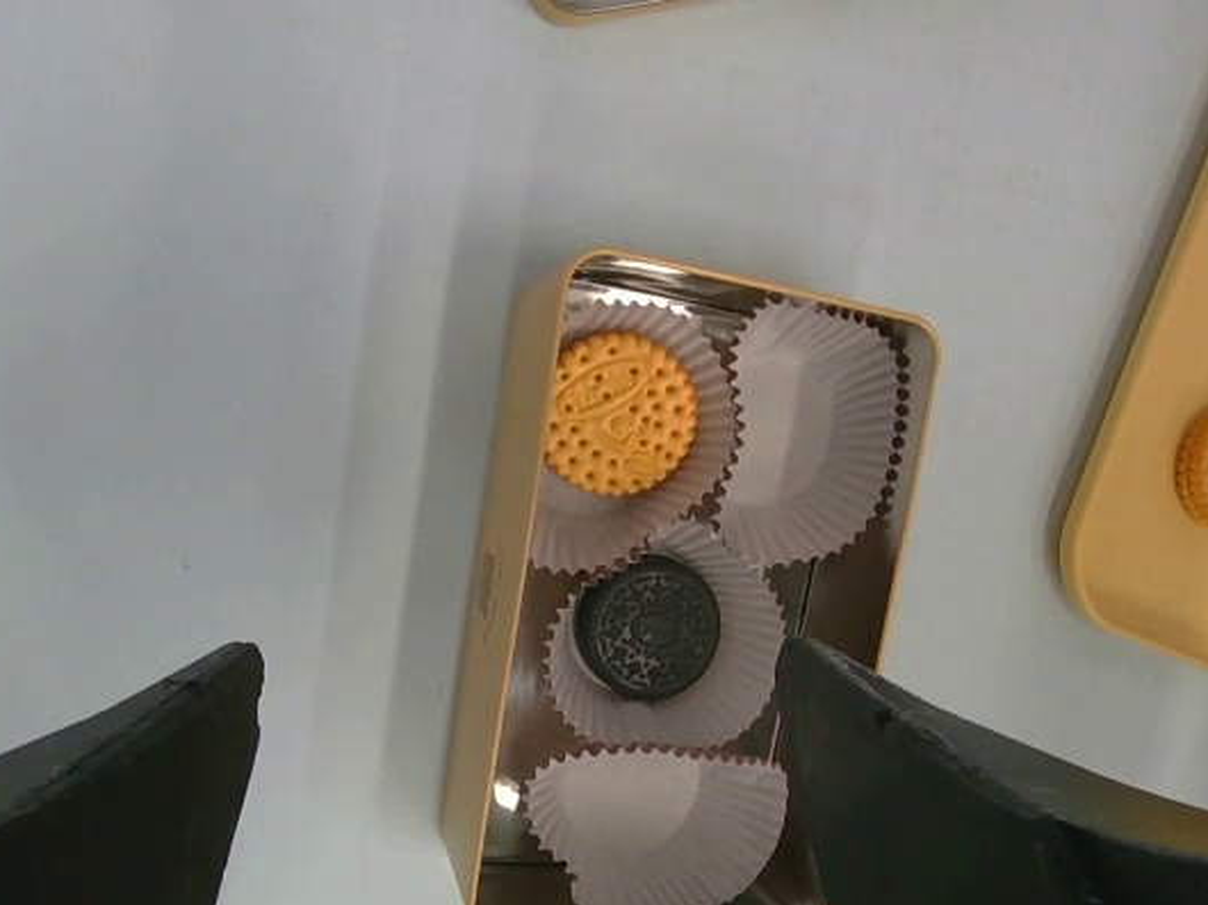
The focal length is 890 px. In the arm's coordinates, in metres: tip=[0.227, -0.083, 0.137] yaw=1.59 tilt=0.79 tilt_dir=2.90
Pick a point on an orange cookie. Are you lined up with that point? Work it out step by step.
Orange cookie: at (623, 409)
Going straight down, the gripper lands at: (419, 564)
Gap right in the image ≈ 0.059 m
Gap up in the image ≈ 0.047 m
Image right, in the arm's axes = (cos(yaw), sin(yaw)) = (cos(1.59), sin(1.59)) = (-0.019, 1.000)
Image up, in the arm's axes = (-sin(yaw), cos(yaw)) = (-1.000, -0.019)
Move = gap right * image right + gap up * image up = 0.059 * (-0.019, 1.000) + 0.047 * (-1.000, -0.019) = (-0.048, 0.058) m
New position = tip + move = (0.227, -0.083) + (-0.048, 0.058) = (0.179, -0.025) m
Length of the move = sqrt((-0.048)^2 + 0.058^2) = 0.075 m
Lined up (within 0.02 m)? 0.075 >= 0.02, so no
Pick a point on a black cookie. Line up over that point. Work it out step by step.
Black cookie: at (648, 625)
Going straight down, the gripper lands at: (419, 564)
Gap right in the image ≈ 0.070 m
Gap up in the image ≈ -0.020 m
Image right, in the arm's axes = (cos(yaw), sin(yaw)) = (cos(1.59), sin(1.59)) = (-0.019, 1.000)
Image up, in the arm's axes = (-sin(yaw), cos(yaw)) = (-1.000, -0.019)
Move = gap right * image right + gap up * image up = 0.070 * (-0.019, 1.000) + (-0.020) * (-1.000, -0.019) = (0.019, 0.070) m
New position = tip + move = (0.227, -0.083) + (0.019, 0.070) = (0.246, -0.013) m
Length of the move = sqrt(0.019^2 + 0.070^2) = 0.073 m
Lined up before the move (within 0.02 m)? 0.073 >= 0.02, so no
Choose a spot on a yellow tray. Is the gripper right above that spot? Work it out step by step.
Yellow tray: at (1149, 575)
Going straight down, the gripper lands at: (419, 564)
Gap right in the image ≈ 0.283 m
Gap up in the image ≈ -0.016 m
Image right, in the arm's axes = (cos(yaw), sin(yaw)) = (cos(1.59), sin(1.59)) = (-0.019, 1.000)
Image up, in the arm's axes = (-sin(yaw), cos(yaw)) = (-1.000, -0.019)
Move = gap right * image right + gap up * image up = 0.283 * (-0.019, 1.000) + (-0.016) * (-1.000, -0.019) = (0.011, 0.283) m
New position = tip + move = (0.227, -0.083) + (0.011, 0.283) = (0.238, 0.200) m
Length of the move = sqrt(0.011^2 + 0.283^2) = 0.283 m
Lined up (within 0.02 m)? 0.283 >= 0.02, so no
